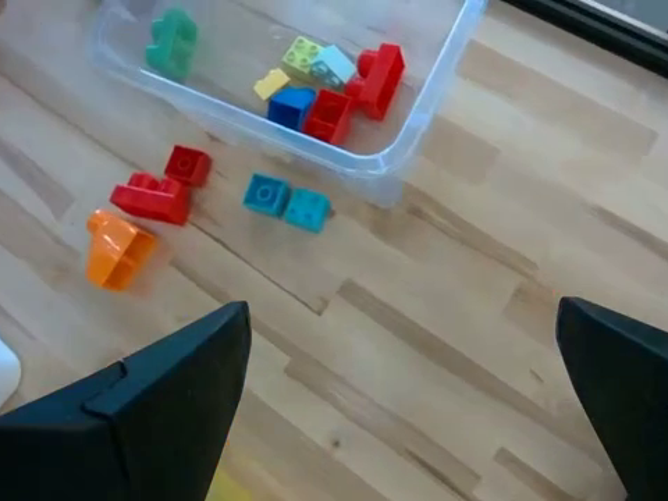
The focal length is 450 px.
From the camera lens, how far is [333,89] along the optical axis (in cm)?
44.0

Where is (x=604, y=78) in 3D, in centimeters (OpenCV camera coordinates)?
(25.4, -16.1, 40.2)

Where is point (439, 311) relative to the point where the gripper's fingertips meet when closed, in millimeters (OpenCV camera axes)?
(71, 34, 279)

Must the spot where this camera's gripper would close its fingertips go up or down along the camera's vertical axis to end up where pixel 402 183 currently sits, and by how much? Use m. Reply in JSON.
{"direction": "up", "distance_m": 0.081}

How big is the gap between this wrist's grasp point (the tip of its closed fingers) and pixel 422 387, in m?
0.29

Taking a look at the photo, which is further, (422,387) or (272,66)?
(272,66)

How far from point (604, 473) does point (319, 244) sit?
300 mm

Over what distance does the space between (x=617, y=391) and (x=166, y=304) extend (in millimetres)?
417

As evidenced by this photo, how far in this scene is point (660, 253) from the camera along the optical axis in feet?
1.18

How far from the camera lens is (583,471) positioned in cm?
33.7

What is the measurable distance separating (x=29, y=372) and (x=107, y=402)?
47.5 cm

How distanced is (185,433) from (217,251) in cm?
37.5

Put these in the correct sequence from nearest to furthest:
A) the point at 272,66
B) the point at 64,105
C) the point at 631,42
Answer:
the point at 631,42, the point at 272,66, the point at 64,105

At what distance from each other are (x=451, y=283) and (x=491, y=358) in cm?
7.1

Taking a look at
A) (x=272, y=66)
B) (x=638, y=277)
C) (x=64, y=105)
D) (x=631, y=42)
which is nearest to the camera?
(x=638, y=277)

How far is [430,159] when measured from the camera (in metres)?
0.42

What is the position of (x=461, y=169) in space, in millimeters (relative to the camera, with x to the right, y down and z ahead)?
(118, -75, 411)

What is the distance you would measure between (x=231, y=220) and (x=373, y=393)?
0.685ft

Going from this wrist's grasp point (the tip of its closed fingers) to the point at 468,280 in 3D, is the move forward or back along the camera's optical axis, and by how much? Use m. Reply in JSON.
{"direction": "forward", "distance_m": 0.280}

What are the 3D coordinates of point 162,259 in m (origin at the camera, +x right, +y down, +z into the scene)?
(-0.164, 0.009, 0.452)

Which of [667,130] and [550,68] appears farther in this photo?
[550,68]

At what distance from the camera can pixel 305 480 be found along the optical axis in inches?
14.93

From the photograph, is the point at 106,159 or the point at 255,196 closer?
the point at 255,196

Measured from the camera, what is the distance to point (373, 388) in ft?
1.26

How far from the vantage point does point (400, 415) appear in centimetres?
37.5

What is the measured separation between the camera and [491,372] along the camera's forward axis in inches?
14.46

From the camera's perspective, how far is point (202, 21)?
0.51m
